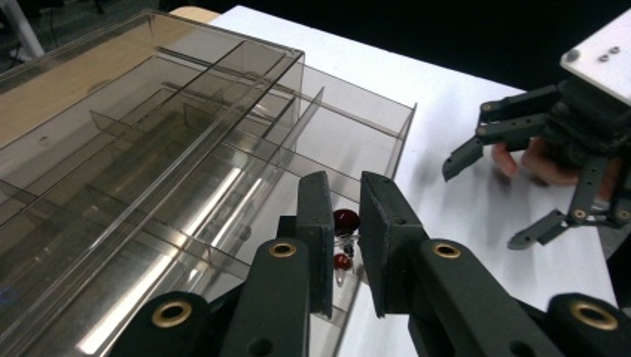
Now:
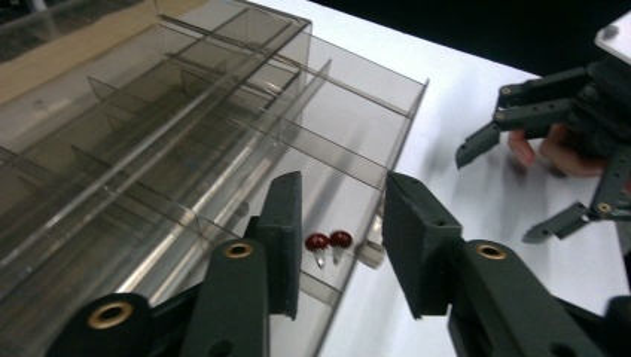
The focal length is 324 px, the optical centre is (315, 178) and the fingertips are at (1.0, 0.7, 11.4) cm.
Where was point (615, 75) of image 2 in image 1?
[581, 92]
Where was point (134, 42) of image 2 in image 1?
[132, 73]
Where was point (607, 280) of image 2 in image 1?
[593, 283]
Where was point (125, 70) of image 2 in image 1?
[123, 101]
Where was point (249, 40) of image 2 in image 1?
[244, 70]
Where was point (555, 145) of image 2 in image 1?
[535, 156]
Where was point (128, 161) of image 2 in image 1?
[144, 197]
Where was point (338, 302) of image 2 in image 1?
[346, 322]
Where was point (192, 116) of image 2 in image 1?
[202, 149]
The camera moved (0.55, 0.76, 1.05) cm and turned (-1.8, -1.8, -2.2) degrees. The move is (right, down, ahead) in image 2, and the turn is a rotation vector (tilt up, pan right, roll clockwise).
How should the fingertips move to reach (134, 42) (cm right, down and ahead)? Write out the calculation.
Match in image 1: (132, 73)
Lens distortion: small
With the camera's turn undone = (132, 73) rotated by (1.8, 1.8, 2.2) degrees = (148, 57)
Shift in y = 57 - 42 = 15 px
Pixels from centre = 57 - 178 = -121 px
Depth = (focal length · move down - pixels from centre · move ahead) / shift = (324 · 0.76 - (-121) · 1.05) / 15 = (246.24 - (-127.05)) / 15 = 373.29 / 15 = 24.9 cm
Right of the camera ≈ -14.1 cm
Down from the camera ≈ -10.6 cm
Offset = (right, down, depth) - fingertips = (-14.1, -10.6, 24.9) - (1.0, 0.7, 11.4) = (-15.1, -11.3, 13.5) cm
Between the fingers? no
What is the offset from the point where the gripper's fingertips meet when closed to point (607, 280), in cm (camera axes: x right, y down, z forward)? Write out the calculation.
Match in image 1: (593, 283)
Lens distortion: small
With the camera's turn undone = (593, 283) rotated by (1.8, 1.8, 2.2) degrees = (604, 286)
Shift in y = 286 - 280 = 6 px, too small to triangulate
Depth by eye ≈ 23.6 cm
Right of the camera ≈ 21.5 cm
Down from the camera ≈ 7.5 cm
Offset = (right, down, depth) - fingertips = (21.5, 7.5, 23.6) - (1.0, 0.7, 11.4) = (20.5, 6.8, 12.2) cm
Between the fingers? no
